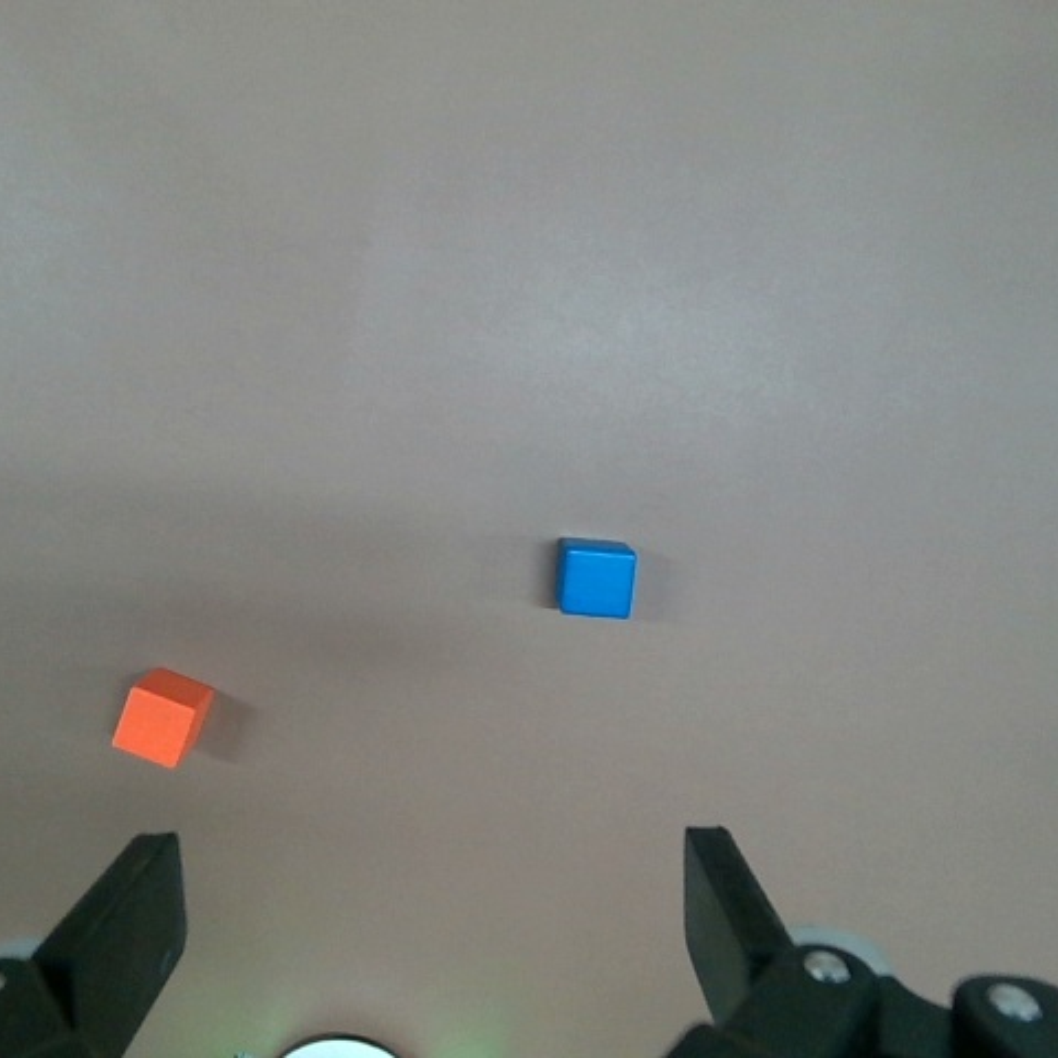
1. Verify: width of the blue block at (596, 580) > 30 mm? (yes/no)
Yes.
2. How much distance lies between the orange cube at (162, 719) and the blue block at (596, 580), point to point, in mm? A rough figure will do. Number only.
331
